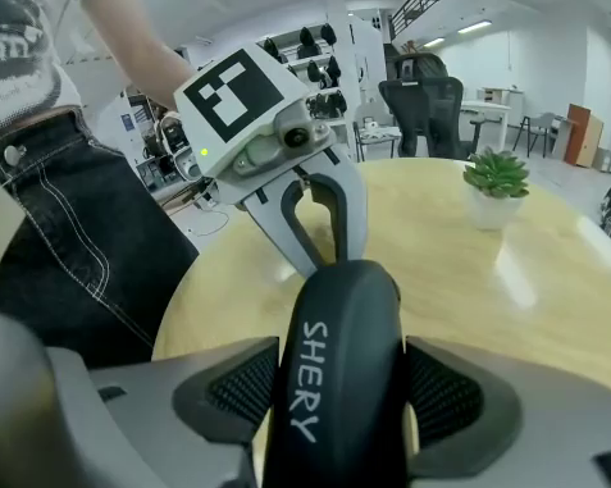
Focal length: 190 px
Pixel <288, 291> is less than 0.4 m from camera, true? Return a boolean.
True
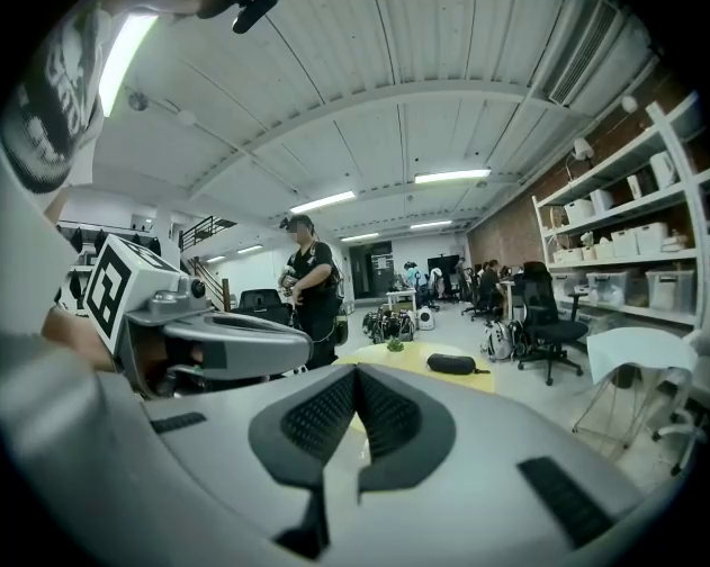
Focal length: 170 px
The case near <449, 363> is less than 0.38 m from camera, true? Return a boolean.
False
